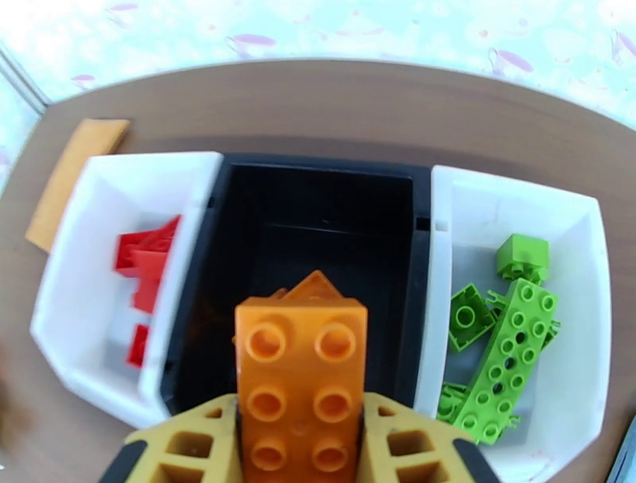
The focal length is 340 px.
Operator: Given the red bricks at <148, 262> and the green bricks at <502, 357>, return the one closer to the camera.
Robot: The green bricks is closer.
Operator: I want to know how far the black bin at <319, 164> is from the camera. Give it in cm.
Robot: Estimated at 17.5 cm.
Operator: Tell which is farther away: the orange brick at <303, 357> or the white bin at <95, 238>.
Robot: It's the white bin.
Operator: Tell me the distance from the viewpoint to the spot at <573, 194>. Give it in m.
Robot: About 0.146 m from the camera.
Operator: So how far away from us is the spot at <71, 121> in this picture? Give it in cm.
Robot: Maybe 37.1 cm.
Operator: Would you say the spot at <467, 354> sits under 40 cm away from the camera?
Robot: Yep
